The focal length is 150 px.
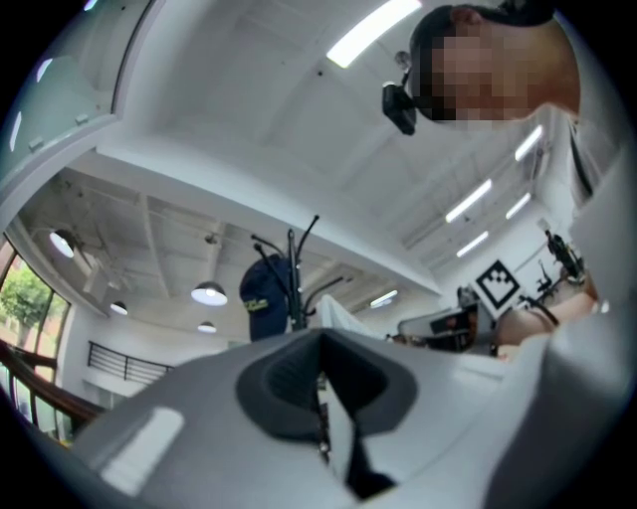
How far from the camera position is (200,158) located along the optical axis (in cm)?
91.1

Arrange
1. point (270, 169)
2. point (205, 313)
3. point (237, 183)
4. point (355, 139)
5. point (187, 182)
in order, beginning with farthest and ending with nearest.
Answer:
point (205, 313) > point (355, 139) > point (270, 169) > point (237, 183) > point (187, 182)

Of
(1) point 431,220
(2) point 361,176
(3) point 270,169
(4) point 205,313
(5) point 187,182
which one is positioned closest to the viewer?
(5) point 187,182

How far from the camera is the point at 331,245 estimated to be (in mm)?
1392

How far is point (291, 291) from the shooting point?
0.46 metres

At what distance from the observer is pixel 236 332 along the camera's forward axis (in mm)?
4658

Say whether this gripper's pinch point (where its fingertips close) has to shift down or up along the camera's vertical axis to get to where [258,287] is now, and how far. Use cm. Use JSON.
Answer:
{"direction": "down", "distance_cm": 3.9}

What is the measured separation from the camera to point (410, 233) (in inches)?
149.07

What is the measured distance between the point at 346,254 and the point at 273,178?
1126 mm

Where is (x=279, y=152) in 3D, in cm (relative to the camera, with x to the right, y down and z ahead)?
(-58.6, -151.8, 193.1)

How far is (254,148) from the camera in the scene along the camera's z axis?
1.59m

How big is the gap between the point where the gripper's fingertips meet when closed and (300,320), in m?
0.35

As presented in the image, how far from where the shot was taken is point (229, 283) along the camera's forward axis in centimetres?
416.9

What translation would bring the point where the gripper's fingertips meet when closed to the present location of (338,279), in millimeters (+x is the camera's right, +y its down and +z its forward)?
(71, 46, 474)

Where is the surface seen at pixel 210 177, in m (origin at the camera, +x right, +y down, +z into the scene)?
(-0.774, -0.556, 0.866)

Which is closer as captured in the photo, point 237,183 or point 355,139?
point 237,183

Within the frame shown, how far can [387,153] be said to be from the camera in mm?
2168

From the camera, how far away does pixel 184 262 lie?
3065 millimetres

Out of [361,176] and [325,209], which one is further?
[361,176]

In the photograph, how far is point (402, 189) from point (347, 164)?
4.505 feet

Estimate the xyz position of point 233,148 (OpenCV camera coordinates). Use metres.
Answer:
(-0.935, -1.168, 1.310)

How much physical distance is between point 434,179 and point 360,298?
16.119 feet

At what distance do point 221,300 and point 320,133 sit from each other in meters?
2.88

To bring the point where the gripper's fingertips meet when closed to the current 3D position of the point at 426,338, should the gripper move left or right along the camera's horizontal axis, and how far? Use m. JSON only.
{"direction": "right", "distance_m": 0.150}

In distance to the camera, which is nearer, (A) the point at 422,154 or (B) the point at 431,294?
(A) the point at 422,154

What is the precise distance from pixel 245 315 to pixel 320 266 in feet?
11.76

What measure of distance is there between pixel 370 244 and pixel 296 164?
163.4 centimetres
